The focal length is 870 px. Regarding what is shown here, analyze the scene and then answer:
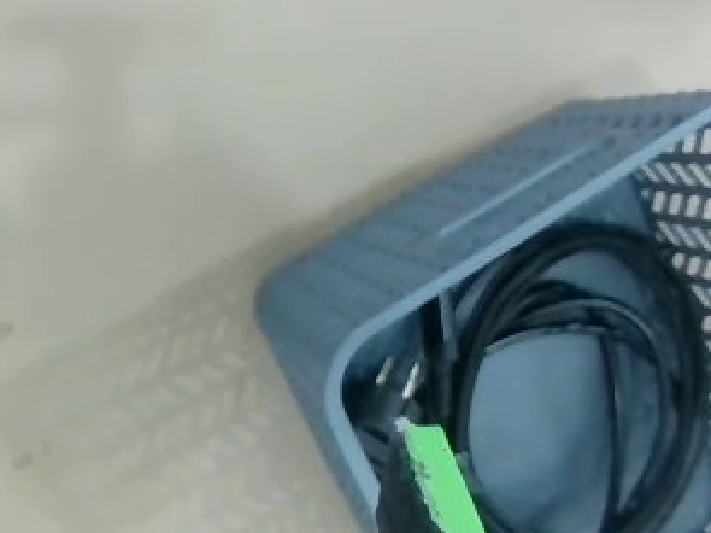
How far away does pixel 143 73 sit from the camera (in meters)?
0.34

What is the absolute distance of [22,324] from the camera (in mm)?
345

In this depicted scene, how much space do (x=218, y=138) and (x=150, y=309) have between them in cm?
7.8

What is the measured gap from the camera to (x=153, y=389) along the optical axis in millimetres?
371

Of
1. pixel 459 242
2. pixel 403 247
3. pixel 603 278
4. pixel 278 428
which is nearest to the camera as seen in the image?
pixel 459 242

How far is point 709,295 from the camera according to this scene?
42.7 cm

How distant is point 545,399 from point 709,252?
11.1 cm

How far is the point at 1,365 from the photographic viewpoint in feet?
1.13

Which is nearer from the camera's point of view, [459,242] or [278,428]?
[459,242]

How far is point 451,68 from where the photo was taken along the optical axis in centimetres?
39.3

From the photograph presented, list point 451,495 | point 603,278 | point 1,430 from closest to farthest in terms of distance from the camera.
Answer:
1. point 451,495
2. point 1,430
3. point 603,278

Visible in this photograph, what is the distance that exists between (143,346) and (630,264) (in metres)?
0.24

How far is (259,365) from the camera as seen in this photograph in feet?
1.27

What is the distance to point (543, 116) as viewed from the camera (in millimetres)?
412

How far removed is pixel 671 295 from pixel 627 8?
0.15m

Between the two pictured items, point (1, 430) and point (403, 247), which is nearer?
point (403, 247)

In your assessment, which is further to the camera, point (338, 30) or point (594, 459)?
point (594, 459)

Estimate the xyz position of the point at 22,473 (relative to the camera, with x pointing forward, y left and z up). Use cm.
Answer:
(35.7, 14.2, -9.3)

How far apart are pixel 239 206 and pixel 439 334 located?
10.3cm

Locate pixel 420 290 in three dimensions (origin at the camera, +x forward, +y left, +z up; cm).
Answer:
(26.7, -2.0, -0.7)

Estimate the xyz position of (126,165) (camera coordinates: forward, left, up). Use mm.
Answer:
(349, 94, 41)

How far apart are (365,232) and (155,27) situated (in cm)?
12.1

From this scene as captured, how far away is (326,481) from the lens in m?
0.41
